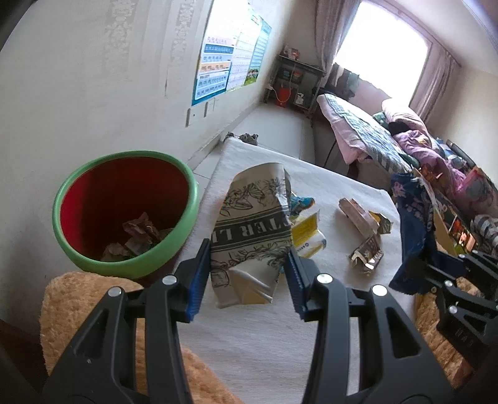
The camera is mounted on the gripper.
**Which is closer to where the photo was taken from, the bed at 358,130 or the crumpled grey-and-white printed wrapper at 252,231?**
Closer: the crumpled grey-and-white printed wrapper

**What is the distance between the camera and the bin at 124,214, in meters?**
0.367 m or so.

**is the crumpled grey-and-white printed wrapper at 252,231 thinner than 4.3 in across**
yes

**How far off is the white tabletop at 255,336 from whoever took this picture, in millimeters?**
The camera is 179 mm from the white tabletop at 255,336.

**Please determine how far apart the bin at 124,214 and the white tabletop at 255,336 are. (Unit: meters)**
Somewhere around 0.363 m.

